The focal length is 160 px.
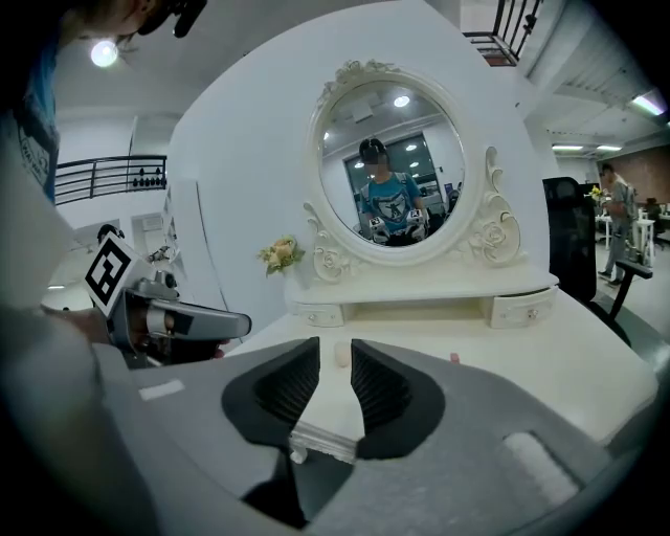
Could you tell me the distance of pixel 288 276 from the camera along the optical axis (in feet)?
2.001

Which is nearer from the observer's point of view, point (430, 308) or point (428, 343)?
point (428, 343)

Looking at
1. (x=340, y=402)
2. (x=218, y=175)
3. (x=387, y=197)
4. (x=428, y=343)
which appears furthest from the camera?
(x=218, y=175)

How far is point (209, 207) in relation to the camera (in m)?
1.038

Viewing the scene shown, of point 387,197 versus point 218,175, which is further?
point 218,175

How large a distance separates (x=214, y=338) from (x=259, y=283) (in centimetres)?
84.3

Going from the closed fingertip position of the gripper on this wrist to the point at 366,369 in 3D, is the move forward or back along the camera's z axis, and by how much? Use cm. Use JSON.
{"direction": "back", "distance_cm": 2.2}

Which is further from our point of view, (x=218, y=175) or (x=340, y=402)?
(x=218, y=175)

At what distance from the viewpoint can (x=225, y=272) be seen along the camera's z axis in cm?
112.1

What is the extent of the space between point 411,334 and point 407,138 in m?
0.553

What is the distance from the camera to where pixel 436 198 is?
1.294 feet

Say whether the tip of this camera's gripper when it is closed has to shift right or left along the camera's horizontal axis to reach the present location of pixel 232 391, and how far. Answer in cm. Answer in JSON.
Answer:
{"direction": "left", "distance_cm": 2.7}

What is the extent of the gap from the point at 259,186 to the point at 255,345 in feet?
2.315

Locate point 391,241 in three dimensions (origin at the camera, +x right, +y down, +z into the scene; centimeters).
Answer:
(18.0, -7.2, 48.2)

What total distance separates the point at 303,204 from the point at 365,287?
0.397m

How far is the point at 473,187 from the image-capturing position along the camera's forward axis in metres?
0.304

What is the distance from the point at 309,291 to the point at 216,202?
1.025m

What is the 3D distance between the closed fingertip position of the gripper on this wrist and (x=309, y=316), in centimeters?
41.0

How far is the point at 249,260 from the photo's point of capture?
2.901ft

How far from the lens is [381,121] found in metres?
0.393

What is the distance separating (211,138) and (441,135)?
1.513m

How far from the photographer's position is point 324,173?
522 millimetres

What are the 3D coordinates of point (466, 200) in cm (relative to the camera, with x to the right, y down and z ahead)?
(34.3, -16.5, 32.4)

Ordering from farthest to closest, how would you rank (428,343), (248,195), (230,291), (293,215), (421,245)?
(230,291) > (248,195) > (293,215) > (421,245) > (428,343)

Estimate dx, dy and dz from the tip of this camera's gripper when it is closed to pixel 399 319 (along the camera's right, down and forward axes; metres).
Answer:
(0.192, 0.105, 0.309)

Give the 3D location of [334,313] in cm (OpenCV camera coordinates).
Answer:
(0.1, 14.7, 45.5)

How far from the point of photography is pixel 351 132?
1.454ft
